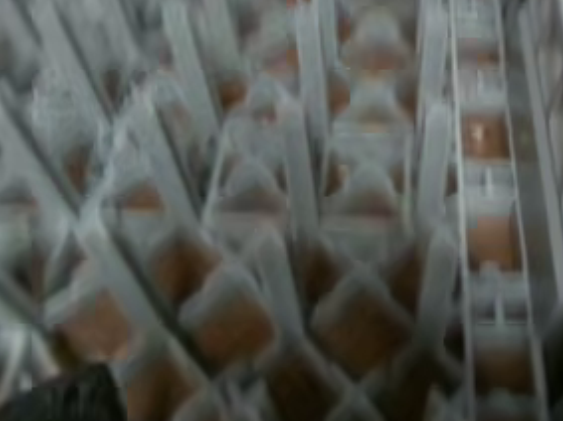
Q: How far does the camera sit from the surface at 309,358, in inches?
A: approximately 10.4 in
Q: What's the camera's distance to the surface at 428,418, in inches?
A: approximately 9.7 in
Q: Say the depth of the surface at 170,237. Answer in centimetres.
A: approximately 30.4 cm
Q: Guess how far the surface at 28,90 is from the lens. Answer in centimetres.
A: approximately 35.8 cm
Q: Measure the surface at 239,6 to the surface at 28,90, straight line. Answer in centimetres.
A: approximately 12.2 cm
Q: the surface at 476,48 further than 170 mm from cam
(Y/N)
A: Y
